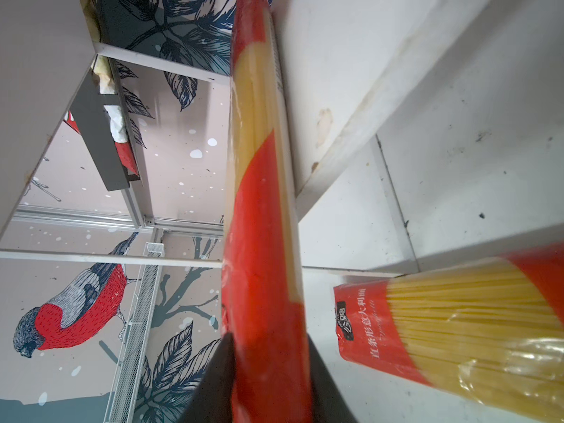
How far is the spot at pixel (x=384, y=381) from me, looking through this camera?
26.0 cm
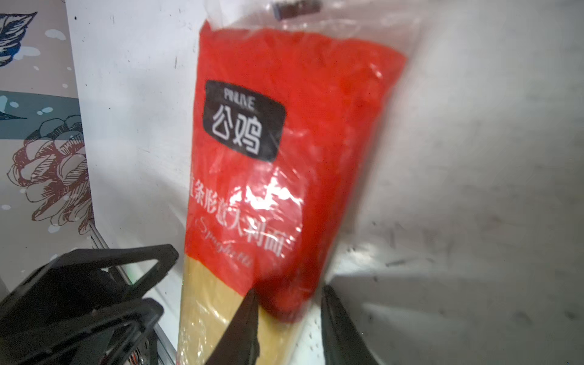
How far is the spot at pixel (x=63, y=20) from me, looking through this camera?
42.3 cm
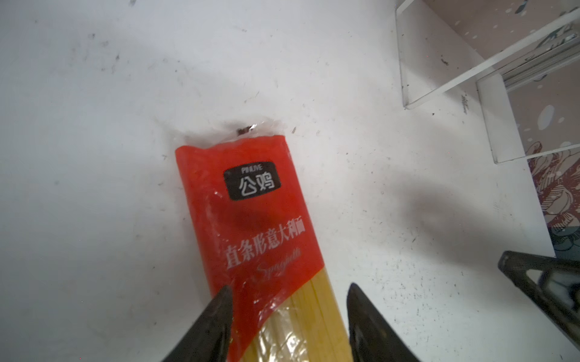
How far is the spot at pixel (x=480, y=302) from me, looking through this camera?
27.6 cm
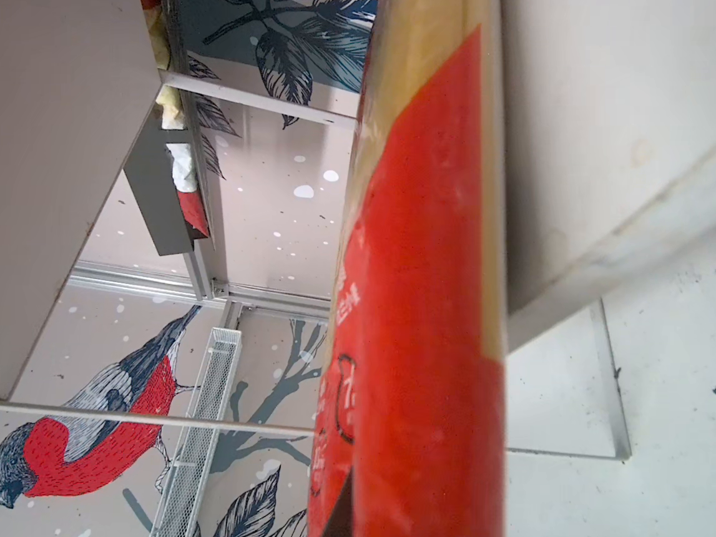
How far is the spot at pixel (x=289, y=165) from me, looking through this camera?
62.2 cm
